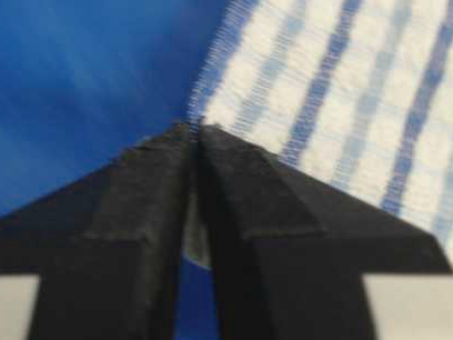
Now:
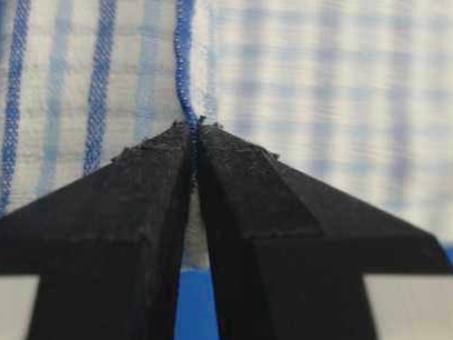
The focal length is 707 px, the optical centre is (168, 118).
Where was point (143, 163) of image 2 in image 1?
on the gripper
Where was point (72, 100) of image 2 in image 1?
out of view
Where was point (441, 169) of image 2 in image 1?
out of view
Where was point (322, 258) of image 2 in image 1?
on the gripper
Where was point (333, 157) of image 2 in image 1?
out of view
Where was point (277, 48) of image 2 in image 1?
out of view
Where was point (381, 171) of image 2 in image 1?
out of view
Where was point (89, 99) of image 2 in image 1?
out of view
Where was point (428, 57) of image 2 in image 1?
out of view
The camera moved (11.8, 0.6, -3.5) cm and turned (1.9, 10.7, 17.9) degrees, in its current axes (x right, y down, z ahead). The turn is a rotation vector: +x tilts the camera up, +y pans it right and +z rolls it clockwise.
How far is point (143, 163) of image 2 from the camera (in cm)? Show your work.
Same point in image 1: it moves with the camera, so can't triangulate
Depth by eye ≈ 11.7 cm
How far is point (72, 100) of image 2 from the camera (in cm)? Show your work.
Same point in image 1: out of view, so can't triangulate
Depth by eye ≈ 23.4 cm
